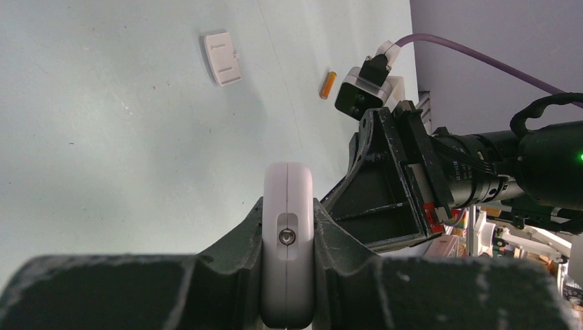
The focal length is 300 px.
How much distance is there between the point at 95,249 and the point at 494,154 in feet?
1.05

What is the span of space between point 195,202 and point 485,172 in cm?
25.6

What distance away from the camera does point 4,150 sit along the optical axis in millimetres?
191

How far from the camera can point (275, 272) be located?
3.42 inches

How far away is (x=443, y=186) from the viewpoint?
19.6 cm

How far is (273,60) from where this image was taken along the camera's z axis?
14.01 inches

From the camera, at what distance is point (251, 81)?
0.34 meters

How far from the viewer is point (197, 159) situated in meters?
0.29

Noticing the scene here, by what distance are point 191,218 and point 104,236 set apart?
3.03 inches

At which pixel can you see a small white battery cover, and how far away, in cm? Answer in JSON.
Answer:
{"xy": [222, 58], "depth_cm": 30.2}

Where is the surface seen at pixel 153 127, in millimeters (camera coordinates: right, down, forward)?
(-124, -33, 260)

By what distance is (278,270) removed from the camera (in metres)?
0.09

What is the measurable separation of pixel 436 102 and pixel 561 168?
2.098 feet

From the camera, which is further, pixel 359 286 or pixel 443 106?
pixel 443 106

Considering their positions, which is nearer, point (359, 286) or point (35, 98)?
point (359, 286)

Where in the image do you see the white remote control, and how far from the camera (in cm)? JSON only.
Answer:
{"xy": [287, 240], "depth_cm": 9.1}

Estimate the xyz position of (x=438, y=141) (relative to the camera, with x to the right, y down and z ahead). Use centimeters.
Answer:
(10.9, -1.8, 22.2)

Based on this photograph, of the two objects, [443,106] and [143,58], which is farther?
[443,106]

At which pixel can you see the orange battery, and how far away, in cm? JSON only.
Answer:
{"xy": [328, 84], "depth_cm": 43.1}

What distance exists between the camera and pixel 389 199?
8.22 inches
